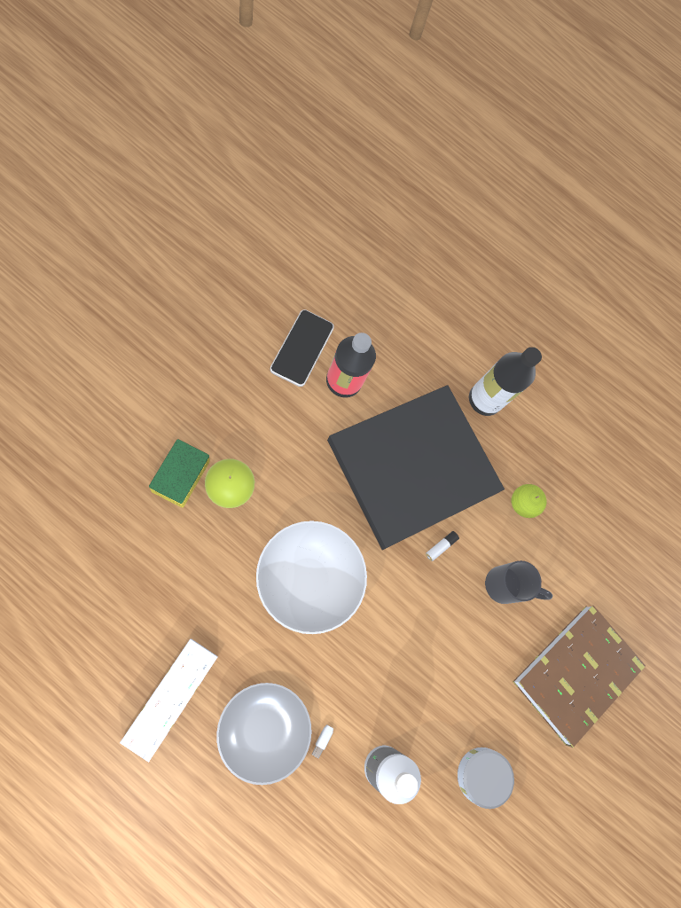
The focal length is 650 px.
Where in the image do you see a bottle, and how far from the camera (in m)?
(351, 365), 1.076 m

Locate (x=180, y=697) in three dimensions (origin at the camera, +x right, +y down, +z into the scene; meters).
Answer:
(-0.241, 0.367, 0.977)

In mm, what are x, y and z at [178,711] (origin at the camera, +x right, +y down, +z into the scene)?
(-243, 386, 971)

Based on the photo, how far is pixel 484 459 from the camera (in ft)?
3.856

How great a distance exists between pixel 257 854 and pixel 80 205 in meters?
1.149

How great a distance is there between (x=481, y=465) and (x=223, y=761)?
645 mm

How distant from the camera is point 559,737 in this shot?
3.582 feet

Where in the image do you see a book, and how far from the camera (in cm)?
(579, 675), 110.2 cm

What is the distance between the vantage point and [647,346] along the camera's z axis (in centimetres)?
134.2

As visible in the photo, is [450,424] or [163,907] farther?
[450,424]

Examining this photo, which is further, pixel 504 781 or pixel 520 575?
pixel 520 575

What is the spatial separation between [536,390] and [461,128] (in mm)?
618

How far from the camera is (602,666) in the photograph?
43.84 inches

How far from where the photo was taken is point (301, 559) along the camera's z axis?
1.096 meters

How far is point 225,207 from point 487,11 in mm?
844

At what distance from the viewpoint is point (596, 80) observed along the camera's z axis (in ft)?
5.003

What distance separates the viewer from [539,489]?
1.155m

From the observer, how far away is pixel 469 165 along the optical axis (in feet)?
4.567

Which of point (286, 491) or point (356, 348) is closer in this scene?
point (356, 348)
